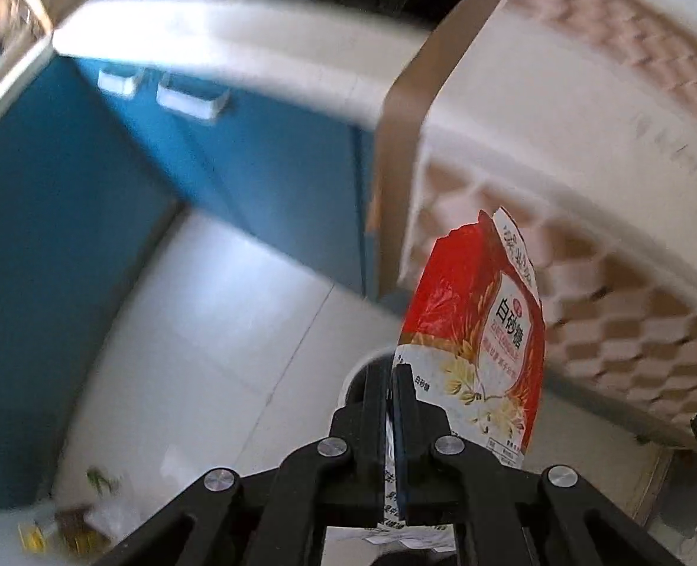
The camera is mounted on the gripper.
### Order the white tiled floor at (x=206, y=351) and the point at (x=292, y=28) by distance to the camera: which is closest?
Pretty sure it's the point at (x=292, y=28).

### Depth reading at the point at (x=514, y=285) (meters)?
Depth: 0.167 metres.

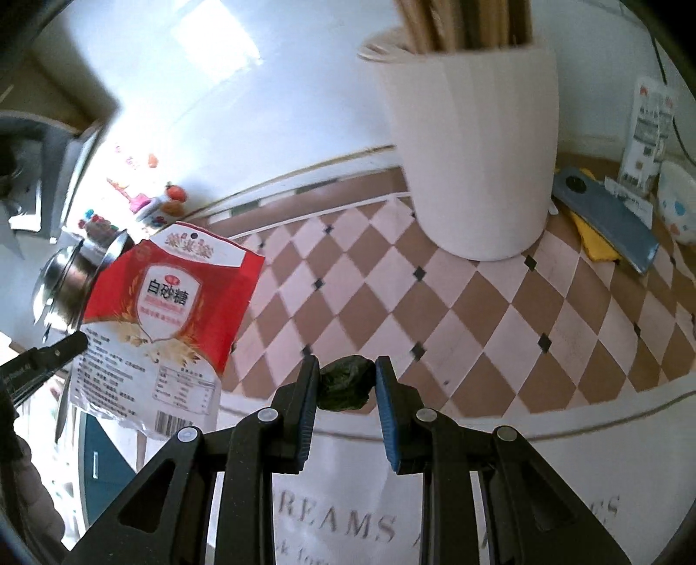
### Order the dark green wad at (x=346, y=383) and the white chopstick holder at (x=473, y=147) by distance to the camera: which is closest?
Pretty sure it's the dark green wad.

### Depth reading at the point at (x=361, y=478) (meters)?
Depth: 0.191 metres.

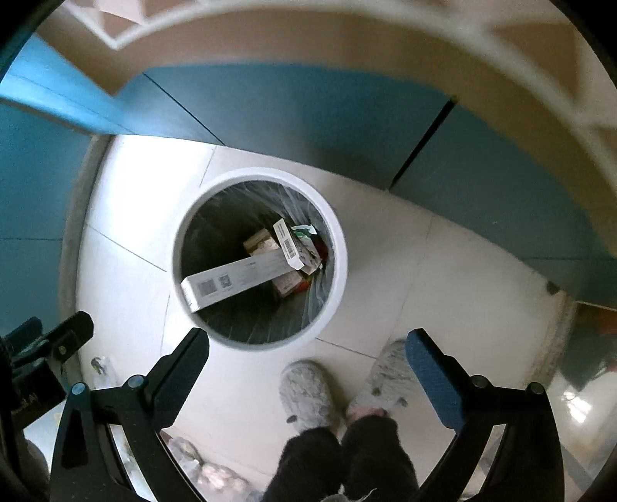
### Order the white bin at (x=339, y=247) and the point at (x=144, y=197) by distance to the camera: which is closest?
Pretty sure it's the white bin at (x=339, y=247).

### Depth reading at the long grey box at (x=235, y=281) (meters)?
Depth: 0.333 metres.

